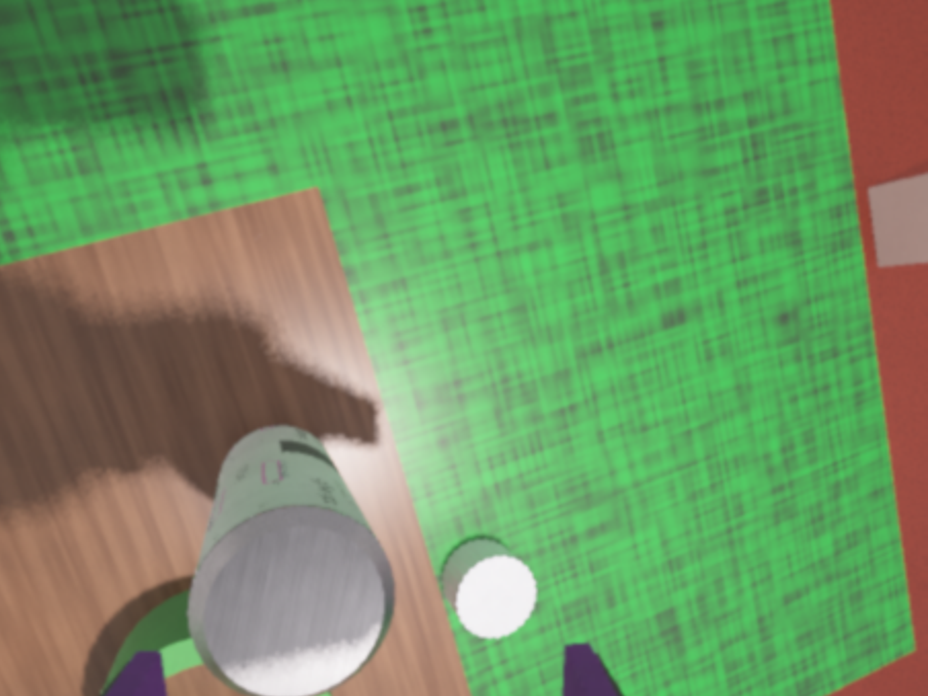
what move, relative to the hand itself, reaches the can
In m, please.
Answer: left: 0.020, up: 0.017, forward: 0.019
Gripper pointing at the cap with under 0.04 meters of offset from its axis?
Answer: No
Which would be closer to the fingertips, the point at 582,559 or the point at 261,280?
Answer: point at 261,280
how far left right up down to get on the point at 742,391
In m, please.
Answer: right: 0.205, up: 0.021
